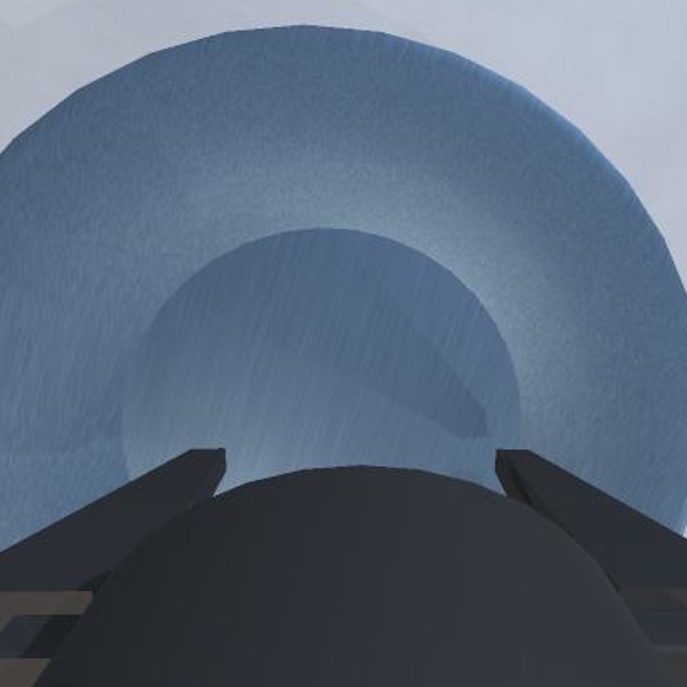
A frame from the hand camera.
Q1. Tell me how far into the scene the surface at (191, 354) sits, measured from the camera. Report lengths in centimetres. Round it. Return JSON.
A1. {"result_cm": 12}

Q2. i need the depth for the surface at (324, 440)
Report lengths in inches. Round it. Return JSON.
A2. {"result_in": 5}

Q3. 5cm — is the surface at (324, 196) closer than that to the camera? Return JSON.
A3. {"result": false}

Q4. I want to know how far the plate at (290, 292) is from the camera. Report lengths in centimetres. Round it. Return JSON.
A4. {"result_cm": 11}

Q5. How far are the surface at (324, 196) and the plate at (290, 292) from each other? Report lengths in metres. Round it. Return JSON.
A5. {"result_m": 0.03}

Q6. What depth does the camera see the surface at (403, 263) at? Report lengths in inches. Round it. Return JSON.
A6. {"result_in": 4}

